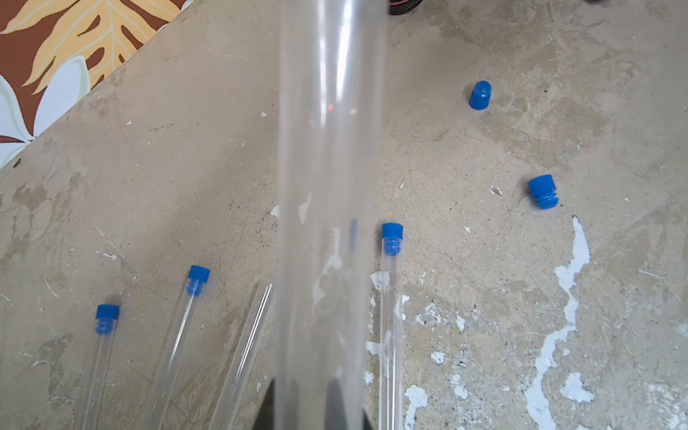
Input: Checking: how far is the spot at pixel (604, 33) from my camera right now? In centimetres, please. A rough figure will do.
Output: 33 centimetres
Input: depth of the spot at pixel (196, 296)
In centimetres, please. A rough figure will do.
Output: 28 centimetres
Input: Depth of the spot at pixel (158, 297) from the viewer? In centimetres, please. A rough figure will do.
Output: 28 centimetres
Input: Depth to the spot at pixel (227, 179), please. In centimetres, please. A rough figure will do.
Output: 33 centimetres
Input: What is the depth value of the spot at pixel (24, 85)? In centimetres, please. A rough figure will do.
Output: 37 centimetres
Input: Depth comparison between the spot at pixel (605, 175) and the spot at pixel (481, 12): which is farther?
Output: The spot at pixel (481, 12)
